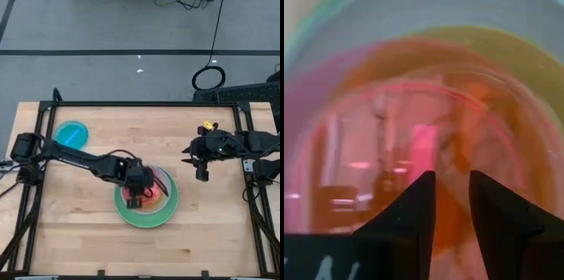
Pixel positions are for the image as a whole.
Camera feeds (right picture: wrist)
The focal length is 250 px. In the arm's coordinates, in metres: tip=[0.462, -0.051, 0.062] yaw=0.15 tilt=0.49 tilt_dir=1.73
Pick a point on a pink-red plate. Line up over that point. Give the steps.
Pink-red plate: pixel (372, 156)
Going straight down, the gripper lands at: (448, 185)
Offset right in the picture ≈ -0.041 m
Offset up in the picture ≈ 0.016 m
Picture right, in the arm's axes = (cos(yaw), sin(yaw)) = (cos(0.15), sin(0.15)) = (0.989, 0.149)
Picture up, in the arm's axes = (-sin(yaw), cos(yaw)) = (-0.149, 0.989)
Move = offset right × picture right + offset up × picture up = -0.041 × (0.989, 0.149) + 0.016 × (-0.149, 0.989) = (-0.043, 0.010) m
New position = tip + move = (0.462, -0.051) + (-0.043, 0.010) = (0.419, -0.041) m
Length of the move = √((-0.043)² + 0.010²) = 0.044 m
Already lined up (within 0.02 m)? 0.044 ≥ 0.02, so no
